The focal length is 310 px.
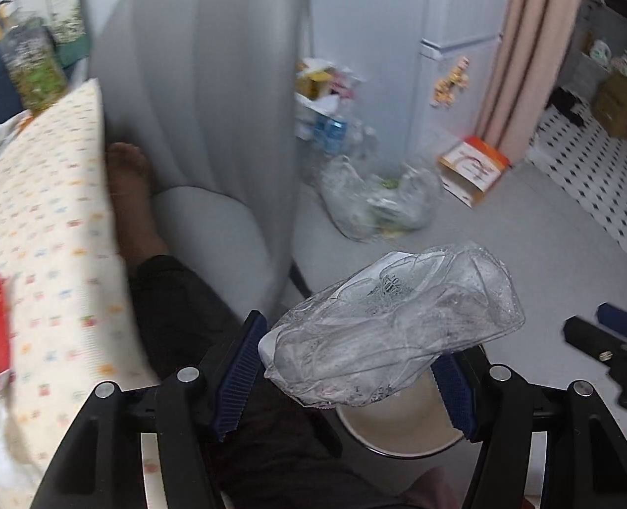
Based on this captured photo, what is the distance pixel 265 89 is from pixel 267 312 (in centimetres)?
32.2

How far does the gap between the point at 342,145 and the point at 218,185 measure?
0.474 m

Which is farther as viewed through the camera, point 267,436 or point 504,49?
point 504,49

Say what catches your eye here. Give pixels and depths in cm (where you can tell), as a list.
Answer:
- grey upholstered chair (204, 84): 40.5 cm
- desk (46, 228)
- round white bin (392, 431): 52.9 cm

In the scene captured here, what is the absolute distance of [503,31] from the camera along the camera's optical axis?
2.244 feet

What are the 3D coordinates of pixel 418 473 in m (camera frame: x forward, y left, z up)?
(0.640, -0.267, -0.610)

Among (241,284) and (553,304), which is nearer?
(241,284)

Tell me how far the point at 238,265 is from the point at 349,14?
0.811m

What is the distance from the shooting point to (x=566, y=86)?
1.550 m

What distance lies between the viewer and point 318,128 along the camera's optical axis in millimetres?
880

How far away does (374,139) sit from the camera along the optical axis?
1.005 meters

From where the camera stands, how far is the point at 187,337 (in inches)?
13.16

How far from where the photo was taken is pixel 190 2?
0.326 metres

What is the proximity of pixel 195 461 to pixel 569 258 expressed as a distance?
52.14 inches

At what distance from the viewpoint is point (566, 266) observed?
34.46 inches

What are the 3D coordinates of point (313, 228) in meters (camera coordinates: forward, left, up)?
(1.043, 0.001, 0.088)

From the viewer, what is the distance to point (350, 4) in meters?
0.678

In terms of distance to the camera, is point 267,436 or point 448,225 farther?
point 448,225
